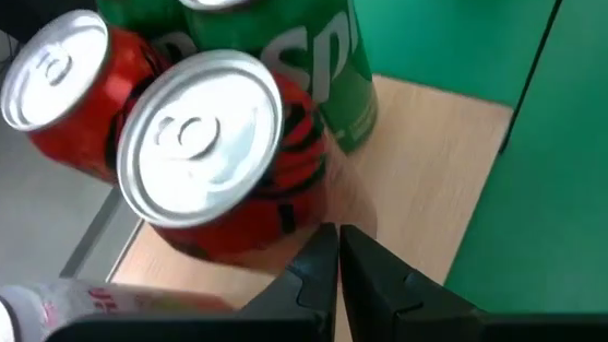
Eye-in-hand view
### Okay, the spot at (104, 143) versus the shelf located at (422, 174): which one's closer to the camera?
spot at (104, 143)

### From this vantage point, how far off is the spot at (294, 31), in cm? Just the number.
12.4

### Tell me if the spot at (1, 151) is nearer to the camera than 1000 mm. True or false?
false

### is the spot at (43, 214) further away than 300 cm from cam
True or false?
false

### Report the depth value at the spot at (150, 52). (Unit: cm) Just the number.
14.8

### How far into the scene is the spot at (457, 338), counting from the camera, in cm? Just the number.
3.9

